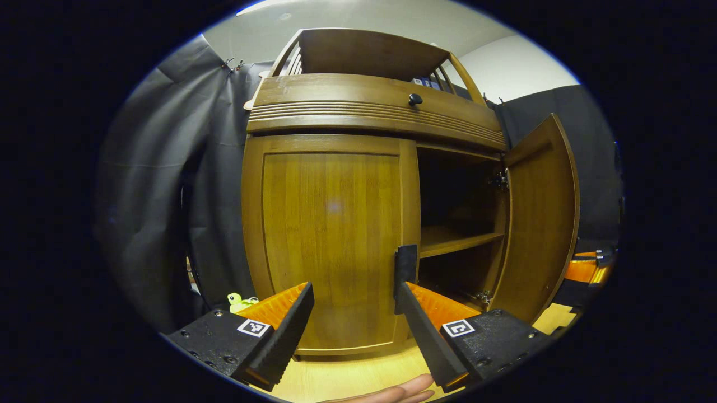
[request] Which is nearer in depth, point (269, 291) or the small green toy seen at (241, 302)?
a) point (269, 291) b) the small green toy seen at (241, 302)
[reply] a
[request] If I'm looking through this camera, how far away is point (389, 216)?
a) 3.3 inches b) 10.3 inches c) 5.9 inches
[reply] b
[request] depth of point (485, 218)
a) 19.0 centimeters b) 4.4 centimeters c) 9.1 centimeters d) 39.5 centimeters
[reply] d
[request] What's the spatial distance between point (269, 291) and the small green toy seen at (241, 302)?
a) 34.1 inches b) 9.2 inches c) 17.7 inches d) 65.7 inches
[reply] b
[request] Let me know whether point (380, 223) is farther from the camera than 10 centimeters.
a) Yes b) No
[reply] a
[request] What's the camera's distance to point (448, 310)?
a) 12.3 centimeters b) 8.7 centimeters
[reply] b
